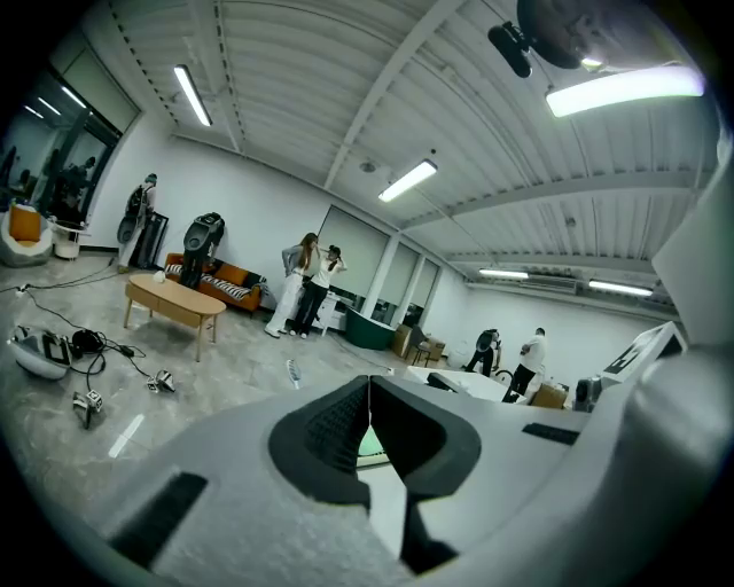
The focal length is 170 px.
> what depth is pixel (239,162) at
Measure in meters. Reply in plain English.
Roughly 2.54 metres.
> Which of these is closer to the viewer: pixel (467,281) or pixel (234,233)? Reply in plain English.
Should be pixel (234,233).
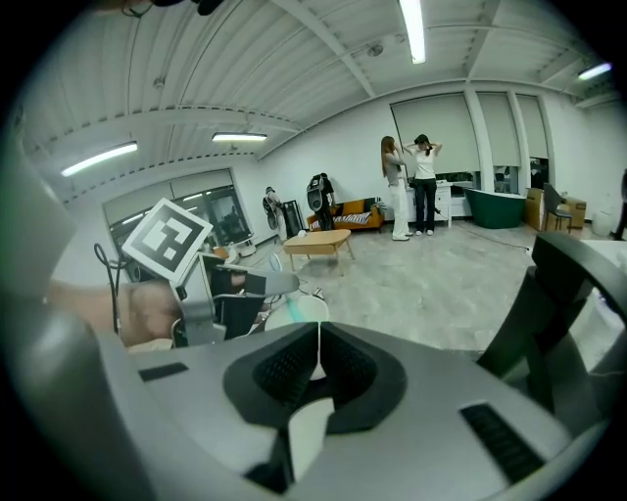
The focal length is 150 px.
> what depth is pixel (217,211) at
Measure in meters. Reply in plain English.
Roughly 3.75 metres.
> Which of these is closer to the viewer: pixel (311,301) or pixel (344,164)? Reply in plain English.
Should be pixel (311,301).
